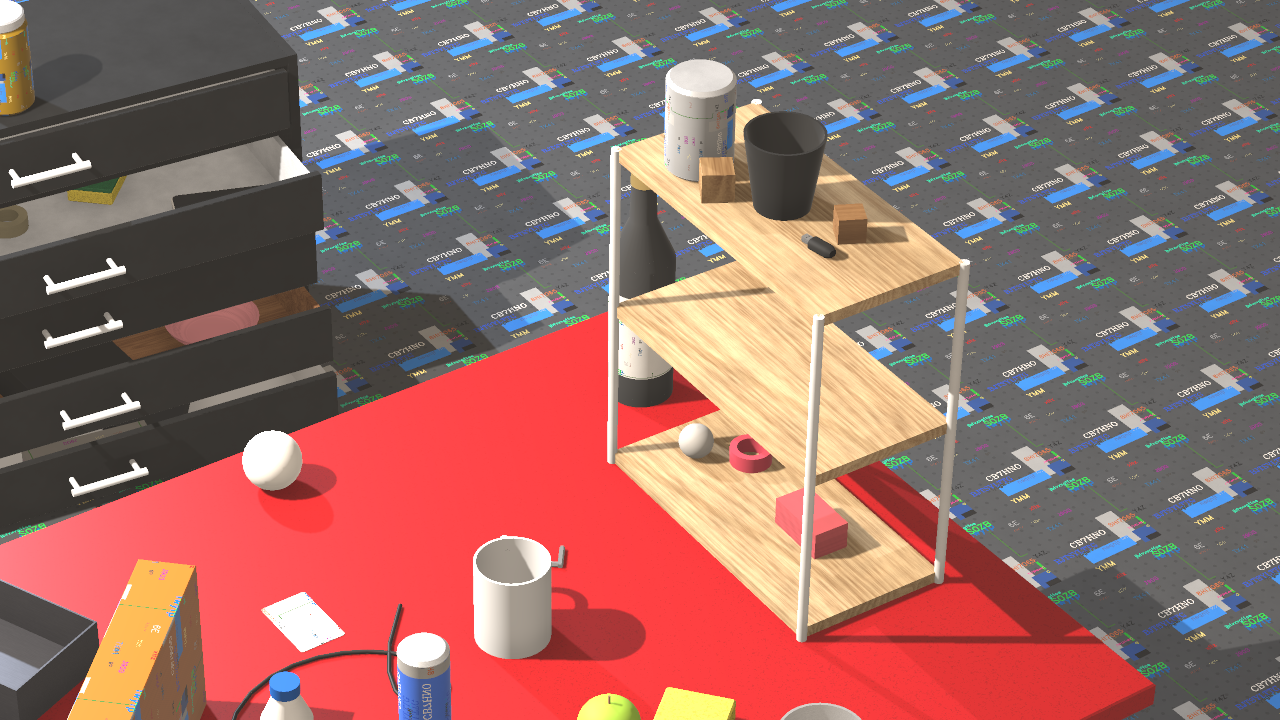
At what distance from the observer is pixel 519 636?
366.6 cm

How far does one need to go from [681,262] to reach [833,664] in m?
1.767

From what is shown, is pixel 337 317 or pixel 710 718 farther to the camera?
pixel 337 317

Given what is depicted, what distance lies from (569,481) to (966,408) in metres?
1.277

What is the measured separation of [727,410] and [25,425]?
1.395 metres

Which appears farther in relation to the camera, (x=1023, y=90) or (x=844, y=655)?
(x=1023, y=90)

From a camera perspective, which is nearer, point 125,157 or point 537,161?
point 125,157

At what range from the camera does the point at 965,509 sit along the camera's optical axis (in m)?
4.888

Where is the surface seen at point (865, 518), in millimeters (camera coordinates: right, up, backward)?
(249, -175, -3864)

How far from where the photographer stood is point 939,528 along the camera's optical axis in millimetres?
3752

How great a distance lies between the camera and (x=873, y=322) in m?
5.257

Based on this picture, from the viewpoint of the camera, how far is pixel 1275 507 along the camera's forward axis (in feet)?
16.083

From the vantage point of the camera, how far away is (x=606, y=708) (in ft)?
11.580

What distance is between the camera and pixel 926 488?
4.926 metres

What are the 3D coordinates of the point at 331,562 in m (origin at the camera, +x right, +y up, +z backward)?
(-0.336, -0.221, -3.810)

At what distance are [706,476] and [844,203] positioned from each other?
1.404 ft

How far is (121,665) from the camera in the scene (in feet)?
11.104
